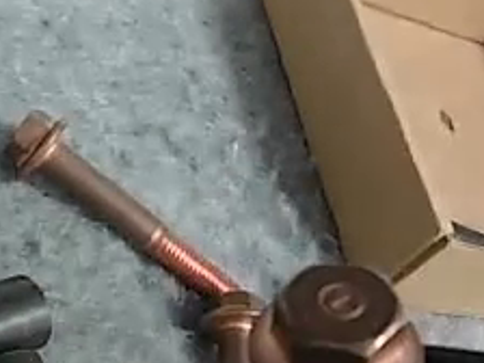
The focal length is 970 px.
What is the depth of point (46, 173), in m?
0.251
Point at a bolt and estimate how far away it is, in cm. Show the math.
Location: (39, 148)
Opposite edges: (18, 127), (192, 289)
Apparent span = √((192 - 18)² + (289 - 127)²) = 238 px
Physical span ≈ 6.2 cm
Depth = focal length · physical span / apparent span = 970 · 6.2 / 238 = 25.3 cm
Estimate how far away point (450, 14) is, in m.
0.422
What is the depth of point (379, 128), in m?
0.299
